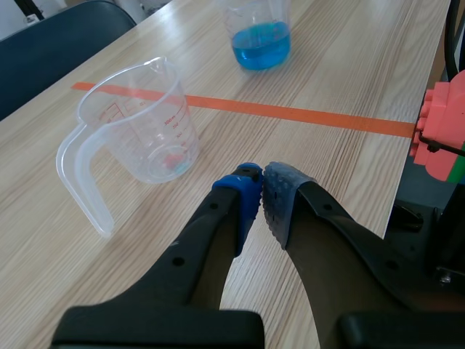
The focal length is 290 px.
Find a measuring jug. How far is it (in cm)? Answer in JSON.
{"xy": [146, 137], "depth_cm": 22.9}
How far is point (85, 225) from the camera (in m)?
0.271
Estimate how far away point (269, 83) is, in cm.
35.7
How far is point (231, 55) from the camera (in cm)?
43.5
